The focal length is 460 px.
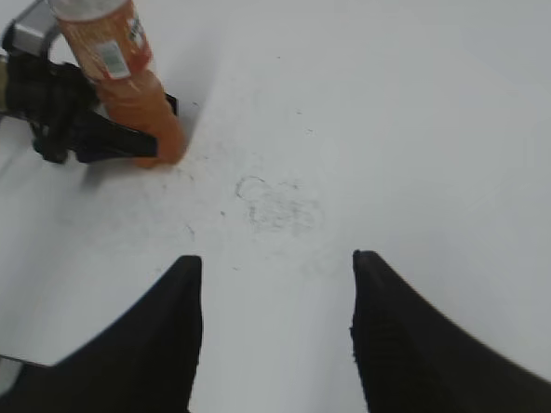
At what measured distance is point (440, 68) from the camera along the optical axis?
514 mm

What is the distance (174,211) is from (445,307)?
0.26 m

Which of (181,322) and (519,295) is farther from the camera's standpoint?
(519,295)

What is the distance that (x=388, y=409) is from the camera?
9.0 cm

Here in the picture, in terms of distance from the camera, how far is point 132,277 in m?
0.41

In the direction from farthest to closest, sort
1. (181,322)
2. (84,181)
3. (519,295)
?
(84,181) → (519,295) → (181,322)

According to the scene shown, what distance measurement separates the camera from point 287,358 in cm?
36.0

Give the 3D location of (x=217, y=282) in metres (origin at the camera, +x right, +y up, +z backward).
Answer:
(-0.051, -0.066, -0.400)

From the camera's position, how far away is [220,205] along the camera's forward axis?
443mm

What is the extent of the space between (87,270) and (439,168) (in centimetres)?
34.3

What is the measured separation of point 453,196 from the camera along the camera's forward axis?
0.42 m

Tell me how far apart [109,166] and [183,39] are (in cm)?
21.2

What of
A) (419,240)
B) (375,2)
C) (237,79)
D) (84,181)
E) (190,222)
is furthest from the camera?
(375,2)

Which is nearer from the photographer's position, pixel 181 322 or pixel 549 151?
pixel 181 322

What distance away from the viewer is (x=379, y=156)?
17.95 inches

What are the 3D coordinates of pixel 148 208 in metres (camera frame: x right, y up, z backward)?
(-0.124, -0.002, -0.449)

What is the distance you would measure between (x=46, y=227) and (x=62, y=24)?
20.1 cm

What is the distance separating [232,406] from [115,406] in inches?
12.17

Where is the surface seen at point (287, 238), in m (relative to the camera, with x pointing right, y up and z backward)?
(0.011, -0.029, -0.416)

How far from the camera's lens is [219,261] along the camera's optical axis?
16.15 inches

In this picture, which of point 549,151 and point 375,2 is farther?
point 375,2

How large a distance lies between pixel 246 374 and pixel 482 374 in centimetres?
31.1

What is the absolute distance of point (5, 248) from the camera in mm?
439
